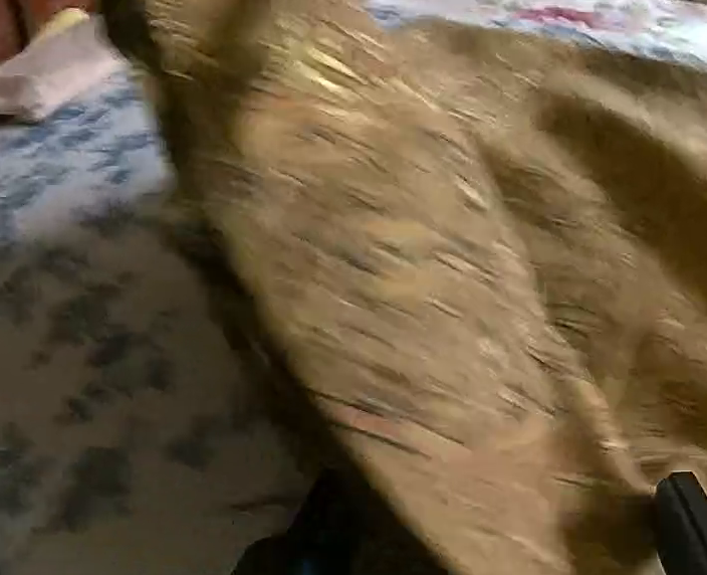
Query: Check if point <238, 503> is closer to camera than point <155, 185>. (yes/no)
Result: Yes.
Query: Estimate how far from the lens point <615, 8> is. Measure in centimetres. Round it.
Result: 121 cm.
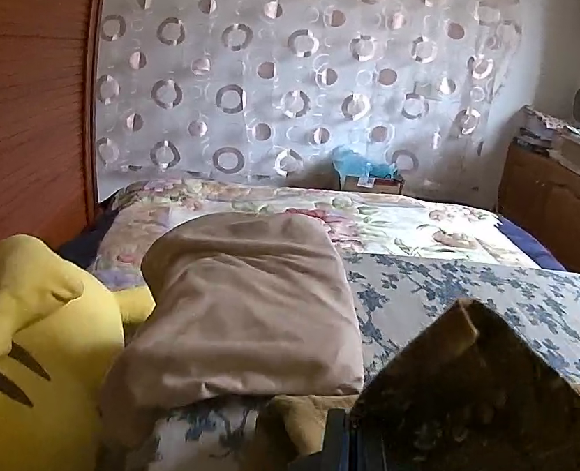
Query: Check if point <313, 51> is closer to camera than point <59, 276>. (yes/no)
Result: No.
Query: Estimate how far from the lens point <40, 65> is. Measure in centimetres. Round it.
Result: 79 cm.
